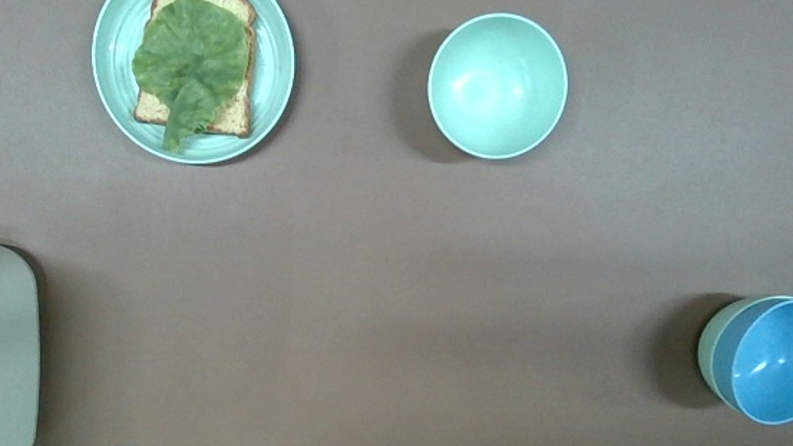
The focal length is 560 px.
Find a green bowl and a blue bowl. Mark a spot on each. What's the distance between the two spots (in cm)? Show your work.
Green bowl: at (498, 72), depth ≈ 56.8 cm
Blue bowl: at (750, 356), depth ≈ 59.2 cm
Gap in the image plane ≈ 40.7 cm
Depth gap = 59.2 - 56.8 = 2.4 cm
Total distance = √(gap in the image plane² + depth gap²) = √(40.7² + 2.4²) = 40.8 cm
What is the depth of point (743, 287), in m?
0.624
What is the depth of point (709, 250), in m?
0.616
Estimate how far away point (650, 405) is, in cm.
64.3
